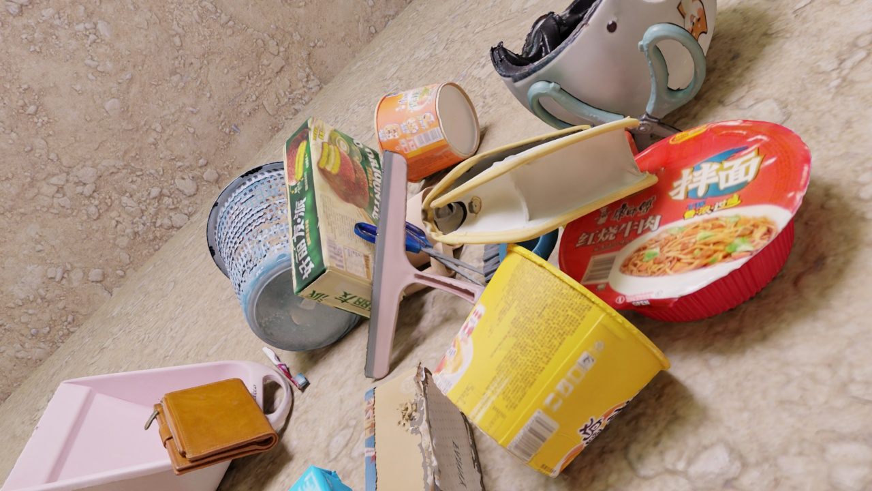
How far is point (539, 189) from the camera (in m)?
0.48
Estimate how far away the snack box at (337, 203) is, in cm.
74.4
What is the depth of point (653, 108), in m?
0.58
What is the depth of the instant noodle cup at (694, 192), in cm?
47.9
